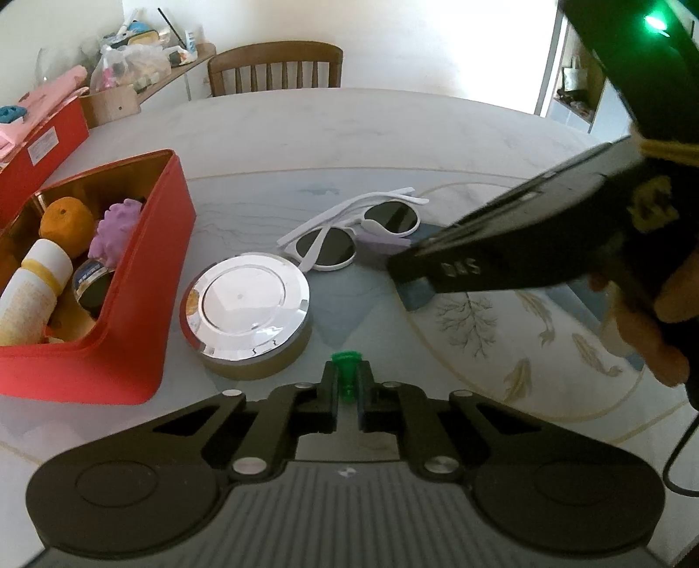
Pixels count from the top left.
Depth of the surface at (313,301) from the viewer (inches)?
7.9 in

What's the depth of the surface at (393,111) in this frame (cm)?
42.2 cm

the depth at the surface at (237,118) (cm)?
40.2 cm

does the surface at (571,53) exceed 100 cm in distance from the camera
Yep

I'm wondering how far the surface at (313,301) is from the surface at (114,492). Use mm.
164 mm

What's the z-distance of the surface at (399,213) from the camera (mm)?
250 mm

